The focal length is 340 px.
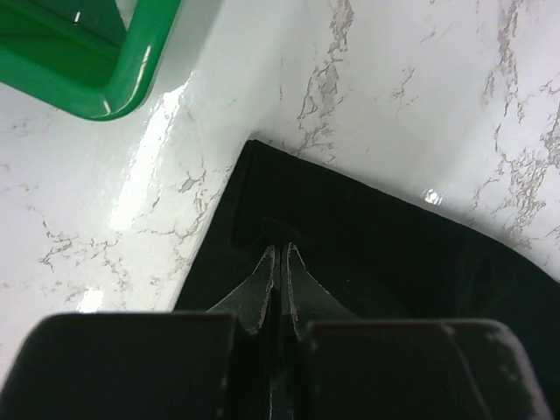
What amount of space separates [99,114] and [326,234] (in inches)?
5.67

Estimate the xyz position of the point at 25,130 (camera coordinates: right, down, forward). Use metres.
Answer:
(-0.133, -0.041, 0.174)

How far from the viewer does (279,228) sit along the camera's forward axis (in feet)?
0.698

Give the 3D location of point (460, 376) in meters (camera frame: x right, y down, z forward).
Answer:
(0.016, 0.015, 0.030)

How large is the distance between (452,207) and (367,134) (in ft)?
0.267

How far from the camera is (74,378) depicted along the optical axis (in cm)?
3.0

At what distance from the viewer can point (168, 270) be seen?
0.714 ft

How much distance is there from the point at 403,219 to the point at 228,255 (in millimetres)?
115

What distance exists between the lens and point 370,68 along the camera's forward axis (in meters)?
0.185

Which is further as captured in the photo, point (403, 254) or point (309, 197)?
point (403, 254)

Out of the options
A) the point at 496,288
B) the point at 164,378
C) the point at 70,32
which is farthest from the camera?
the point at 496,288

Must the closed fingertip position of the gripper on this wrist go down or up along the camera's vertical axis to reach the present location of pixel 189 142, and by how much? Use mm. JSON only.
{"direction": "up", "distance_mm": 57}

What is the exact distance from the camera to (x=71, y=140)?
17.9 cm

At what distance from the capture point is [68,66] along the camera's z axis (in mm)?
122

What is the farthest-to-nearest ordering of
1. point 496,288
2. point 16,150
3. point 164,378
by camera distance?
point 496,288 → point 16,150 → point 164,378

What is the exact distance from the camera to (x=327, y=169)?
204 mm

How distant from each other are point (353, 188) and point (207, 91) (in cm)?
10.1

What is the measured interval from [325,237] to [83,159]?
0.480 ft

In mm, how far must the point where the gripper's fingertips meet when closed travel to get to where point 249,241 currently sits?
67

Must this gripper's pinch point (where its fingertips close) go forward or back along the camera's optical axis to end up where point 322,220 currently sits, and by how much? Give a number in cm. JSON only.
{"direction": "forward", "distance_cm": 6.6}

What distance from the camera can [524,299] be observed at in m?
0.249

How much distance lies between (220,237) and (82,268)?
0.285 feet

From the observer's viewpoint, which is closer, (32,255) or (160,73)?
(160,73)

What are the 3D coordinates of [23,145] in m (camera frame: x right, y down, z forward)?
(-0.137, -0.034, 0.177)

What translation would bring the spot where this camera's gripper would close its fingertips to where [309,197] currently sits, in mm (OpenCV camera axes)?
(17, -27, 59)

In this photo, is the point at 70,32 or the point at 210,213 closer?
the point at 70,32

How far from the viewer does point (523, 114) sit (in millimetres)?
207
